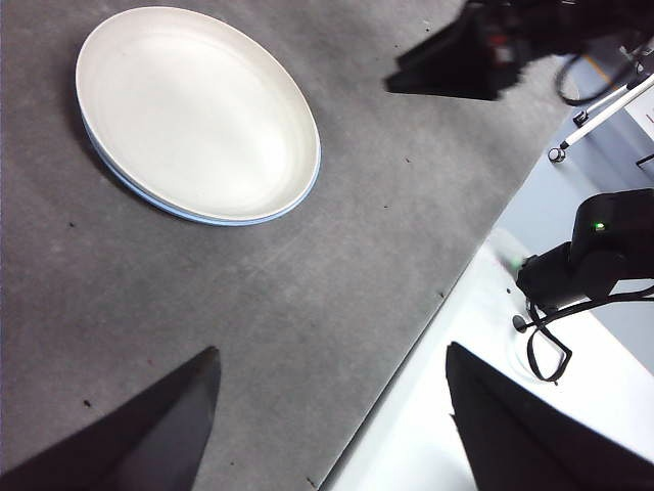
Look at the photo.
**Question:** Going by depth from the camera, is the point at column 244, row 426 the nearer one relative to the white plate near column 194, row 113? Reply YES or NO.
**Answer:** YES

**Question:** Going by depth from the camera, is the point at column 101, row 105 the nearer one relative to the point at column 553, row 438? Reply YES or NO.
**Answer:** NO

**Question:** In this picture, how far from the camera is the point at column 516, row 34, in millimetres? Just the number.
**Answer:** 348

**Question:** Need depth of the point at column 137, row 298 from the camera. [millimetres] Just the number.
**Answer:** 326

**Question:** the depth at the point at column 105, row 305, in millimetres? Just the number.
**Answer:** 314

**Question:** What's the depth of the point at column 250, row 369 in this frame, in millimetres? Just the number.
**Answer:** 345

